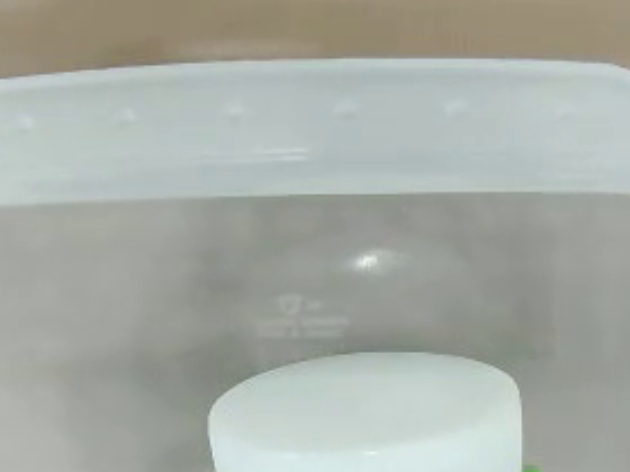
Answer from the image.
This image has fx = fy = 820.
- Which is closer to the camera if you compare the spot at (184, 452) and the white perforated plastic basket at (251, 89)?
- the white perforated plastic basket at (251, 89)
